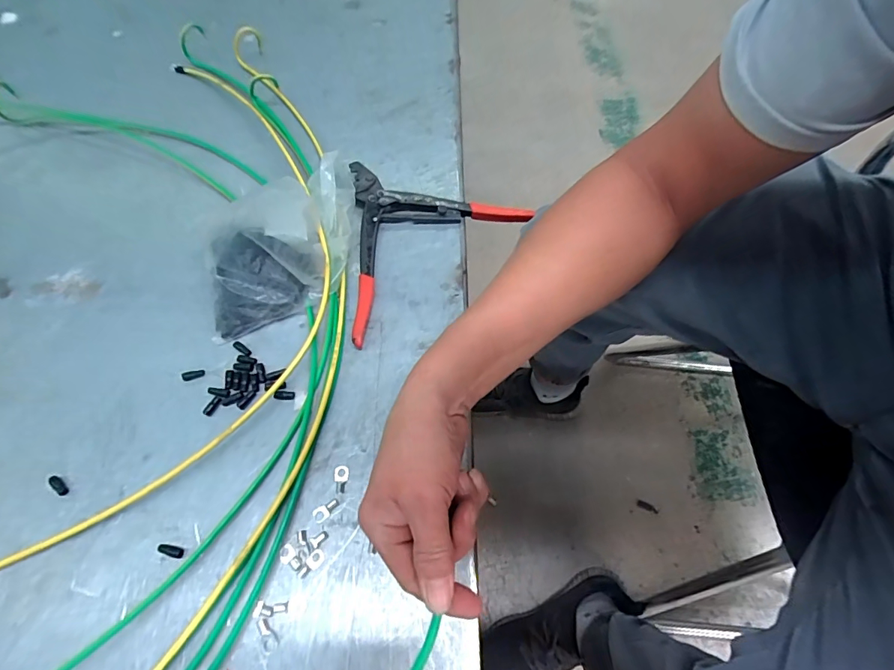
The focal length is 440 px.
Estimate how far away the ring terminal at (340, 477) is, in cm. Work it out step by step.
Endpoints: (341, 465), (341, 493)
Real size ~ 2.7 cm
Size in pixels = 493 - 465 = 28 px
Depth = focal length * real size / size in pixels = 440 * 2.7 / 28 = 42.4 cm
